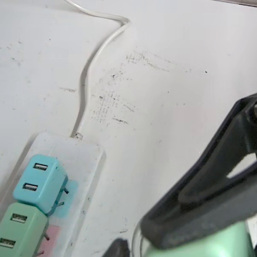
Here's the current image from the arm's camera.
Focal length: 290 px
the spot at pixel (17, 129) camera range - 16.1 inches.
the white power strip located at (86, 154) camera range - 14.0 inches.
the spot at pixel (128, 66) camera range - 17.2 inches.
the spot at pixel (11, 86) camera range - 17.2 inches.
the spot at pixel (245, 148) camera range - 4.6 inches.
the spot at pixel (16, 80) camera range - 17.4 inches.
